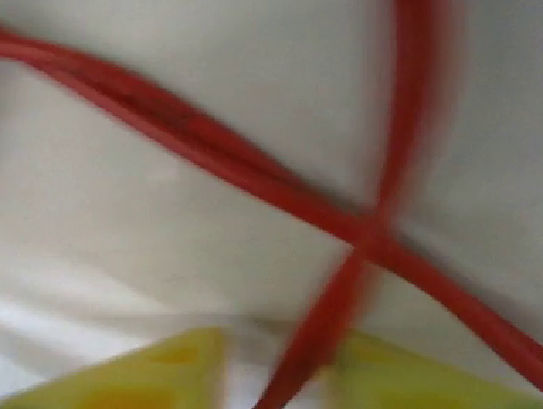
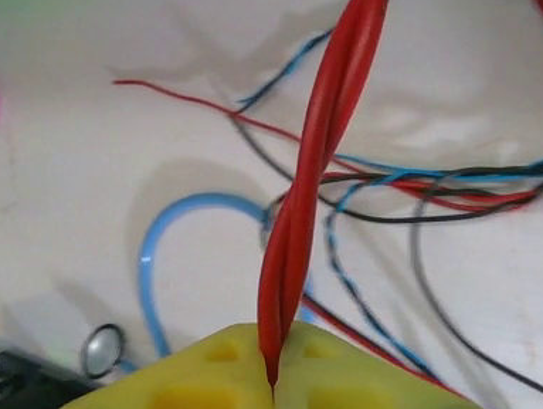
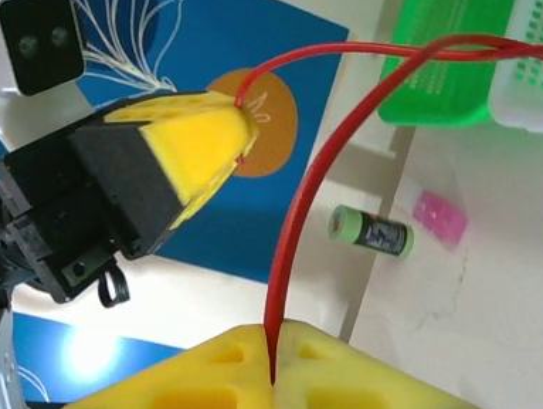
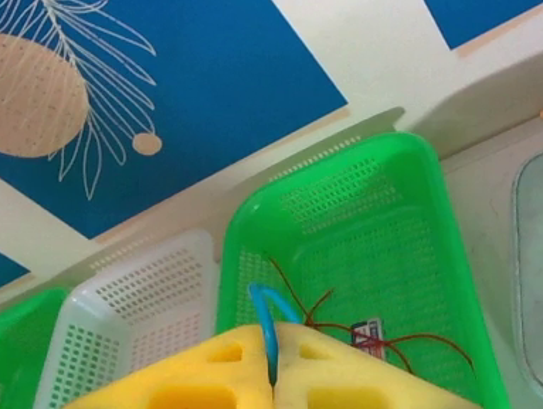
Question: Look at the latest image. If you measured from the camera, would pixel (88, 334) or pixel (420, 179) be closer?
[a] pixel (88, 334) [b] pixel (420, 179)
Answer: [b] pixel (420, 179)

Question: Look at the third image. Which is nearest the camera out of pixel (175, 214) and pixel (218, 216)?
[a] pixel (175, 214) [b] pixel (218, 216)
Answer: [a] pixel (175, 214)

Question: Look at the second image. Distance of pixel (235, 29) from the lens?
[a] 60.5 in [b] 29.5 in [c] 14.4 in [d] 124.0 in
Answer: [c] 14.4 in

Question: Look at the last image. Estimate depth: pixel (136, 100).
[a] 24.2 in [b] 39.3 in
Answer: [a] 24.2 in

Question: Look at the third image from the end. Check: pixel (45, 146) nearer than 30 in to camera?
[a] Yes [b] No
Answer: [a] Yes

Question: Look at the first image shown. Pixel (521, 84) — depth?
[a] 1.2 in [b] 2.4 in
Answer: [b] 2.4 in

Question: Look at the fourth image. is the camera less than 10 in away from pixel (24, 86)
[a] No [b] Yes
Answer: [a] No

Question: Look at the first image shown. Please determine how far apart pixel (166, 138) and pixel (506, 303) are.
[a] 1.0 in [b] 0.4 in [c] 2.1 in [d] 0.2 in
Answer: [c] 2.1 in

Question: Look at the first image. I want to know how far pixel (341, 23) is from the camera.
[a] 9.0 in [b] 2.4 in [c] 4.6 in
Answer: [b] 2.4 in

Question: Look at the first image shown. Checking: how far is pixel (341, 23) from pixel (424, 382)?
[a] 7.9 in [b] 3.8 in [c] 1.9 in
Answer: [c] 1.9 in

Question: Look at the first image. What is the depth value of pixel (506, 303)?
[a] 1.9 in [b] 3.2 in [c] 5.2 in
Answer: [b] 3.2 in

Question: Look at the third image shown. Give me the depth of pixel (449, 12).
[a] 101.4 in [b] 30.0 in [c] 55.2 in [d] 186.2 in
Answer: [b] 30.0 in

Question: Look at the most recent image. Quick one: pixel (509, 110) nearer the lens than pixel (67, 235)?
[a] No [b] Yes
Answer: [b] Yes

